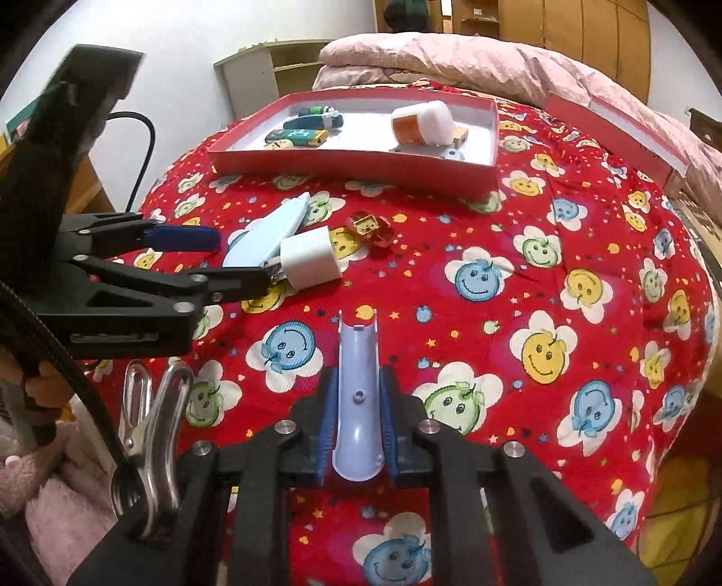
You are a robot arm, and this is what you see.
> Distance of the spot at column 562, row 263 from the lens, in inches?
approx. 5.5 in
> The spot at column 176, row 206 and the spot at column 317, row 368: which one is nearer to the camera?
the spot at column 317, row 368
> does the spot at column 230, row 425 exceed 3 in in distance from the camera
yes
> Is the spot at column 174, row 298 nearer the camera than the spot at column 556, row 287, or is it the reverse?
the spot at column 174, row 298
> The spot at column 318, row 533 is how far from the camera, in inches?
approx. 3.3 in
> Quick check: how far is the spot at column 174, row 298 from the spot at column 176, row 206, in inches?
approx. 8.8 in
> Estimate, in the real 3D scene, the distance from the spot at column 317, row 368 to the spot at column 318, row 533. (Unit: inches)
approx. 3.1 in
